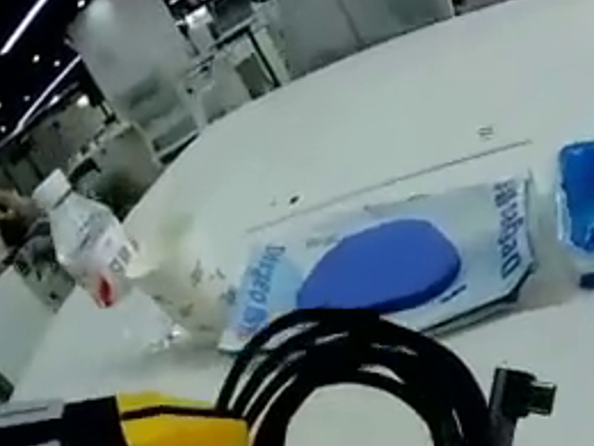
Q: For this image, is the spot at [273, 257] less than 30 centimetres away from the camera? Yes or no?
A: No.
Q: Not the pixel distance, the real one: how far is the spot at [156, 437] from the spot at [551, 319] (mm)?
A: 193
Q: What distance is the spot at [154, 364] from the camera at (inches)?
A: 16.5
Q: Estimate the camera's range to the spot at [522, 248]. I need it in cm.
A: 24.0
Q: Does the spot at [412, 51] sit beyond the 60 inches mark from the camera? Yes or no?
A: No.
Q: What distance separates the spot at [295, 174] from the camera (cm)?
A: 57.0
